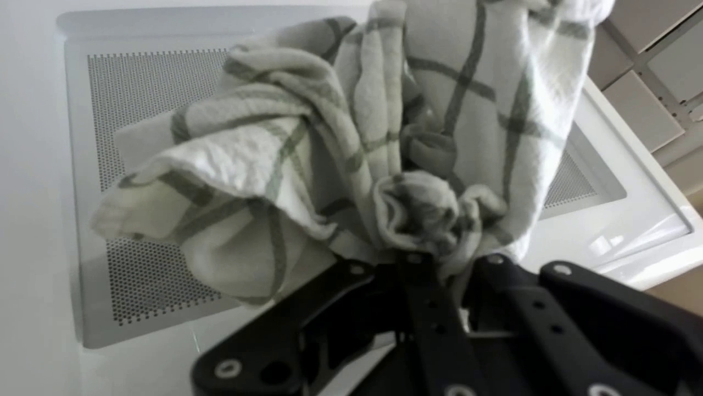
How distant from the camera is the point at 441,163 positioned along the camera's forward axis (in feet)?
0.479

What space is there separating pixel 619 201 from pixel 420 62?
8.03 inches

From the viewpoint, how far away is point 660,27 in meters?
0.727

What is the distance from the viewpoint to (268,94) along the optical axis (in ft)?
0.429

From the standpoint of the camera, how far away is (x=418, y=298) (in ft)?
0.323

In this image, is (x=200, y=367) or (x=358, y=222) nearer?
(x=200, y=367)

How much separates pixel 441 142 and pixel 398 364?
0.084 meters

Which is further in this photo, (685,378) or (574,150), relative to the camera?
(574,150)

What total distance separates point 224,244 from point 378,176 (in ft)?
0.189

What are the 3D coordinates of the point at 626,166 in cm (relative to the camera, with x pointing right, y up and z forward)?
(19.0, 2.3, 28.1)

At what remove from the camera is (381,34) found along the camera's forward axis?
0.135 metres

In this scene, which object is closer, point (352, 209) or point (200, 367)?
point (200, 367)

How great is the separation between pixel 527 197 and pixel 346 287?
0.067 m

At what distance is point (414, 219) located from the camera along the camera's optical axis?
0.134 metres

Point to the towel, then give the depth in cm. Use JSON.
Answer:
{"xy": [329, 142], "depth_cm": 13.6}

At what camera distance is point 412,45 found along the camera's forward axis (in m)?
0.138

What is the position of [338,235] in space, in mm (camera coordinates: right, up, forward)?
(-6, -13, 143)

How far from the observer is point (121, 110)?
22.6 centimetres
